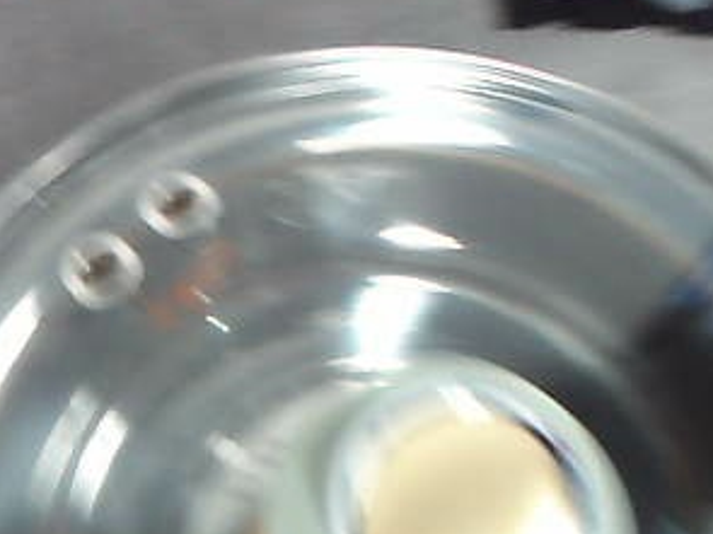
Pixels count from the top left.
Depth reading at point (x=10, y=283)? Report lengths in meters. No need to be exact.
0.26 m
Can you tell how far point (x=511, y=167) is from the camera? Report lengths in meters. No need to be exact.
0.29 m
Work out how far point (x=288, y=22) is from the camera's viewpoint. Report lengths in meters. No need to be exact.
0.45 m
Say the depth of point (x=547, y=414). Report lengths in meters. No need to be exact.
0.20 m
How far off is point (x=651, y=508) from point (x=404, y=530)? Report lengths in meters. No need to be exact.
0.17 m
